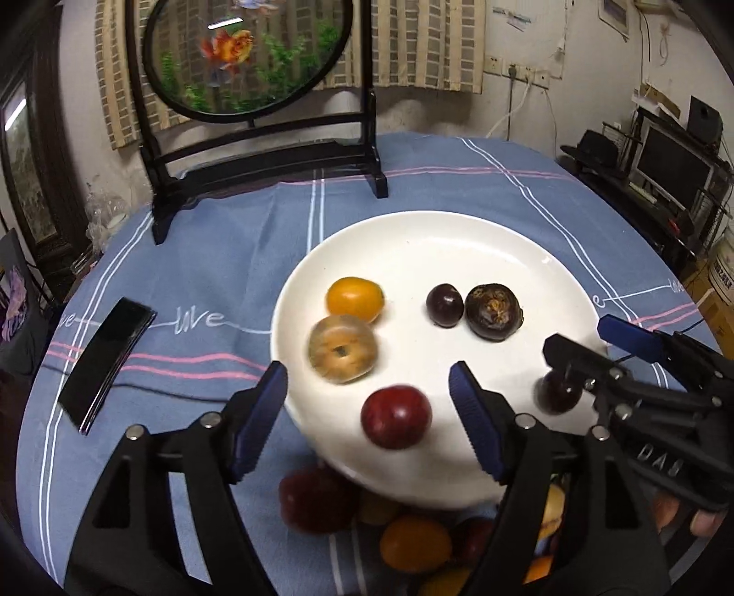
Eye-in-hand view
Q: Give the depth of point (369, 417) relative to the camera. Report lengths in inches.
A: 5.3 in.
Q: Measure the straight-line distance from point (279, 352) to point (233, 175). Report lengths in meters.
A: 0.325 m.
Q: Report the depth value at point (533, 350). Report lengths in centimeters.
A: 18.9 cm.
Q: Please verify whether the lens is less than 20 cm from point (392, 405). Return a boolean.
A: True
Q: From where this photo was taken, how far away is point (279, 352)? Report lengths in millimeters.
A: 168 mm.
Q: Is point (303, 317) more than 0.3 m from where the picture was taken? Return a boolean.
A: False
